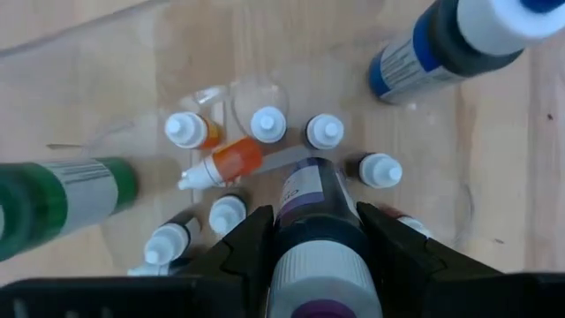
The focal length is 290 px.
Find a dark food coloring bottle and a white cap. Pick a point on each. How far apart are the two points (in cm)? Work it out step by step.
Dark food coloring bottle: at (322, 285), depth ≈ 6.5 cm
White cap: at (267, 120), depth ≈ 13.5 cm
Gap in the image plane ≈ 5.0 cm
Depth gap = 13.5 - 6.5 = 7.0 cm
Distance = sqrt(gap in the image plane^2 + depth gap^2) = sqrt(5.0^2 + 7.0^2) = 8.6 cm
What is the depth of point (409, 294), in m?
0.066
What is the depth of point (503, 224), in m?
0.186
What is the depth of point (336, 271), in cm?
6.6
